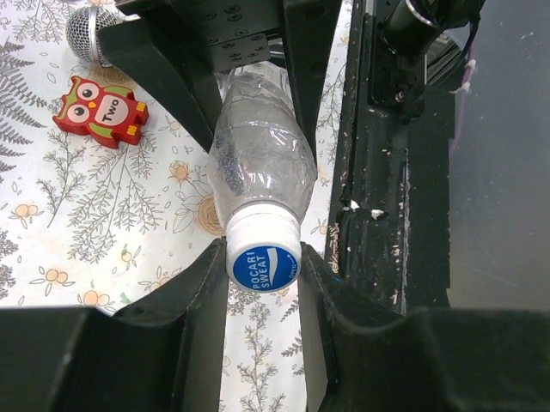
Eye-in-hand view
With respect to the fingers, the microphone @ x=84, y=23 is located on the left.
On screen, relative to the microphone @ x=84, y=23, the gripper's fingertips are lower.
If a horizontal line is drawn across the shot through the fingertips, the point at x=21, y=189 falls above it.
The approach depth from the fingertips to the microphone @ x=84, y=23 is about 8.6 inches.
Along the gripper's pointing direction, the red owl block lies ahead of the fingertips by 6.8 inches.
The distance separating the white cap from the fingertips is 1.1 inches.
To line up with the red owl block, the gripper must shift left.
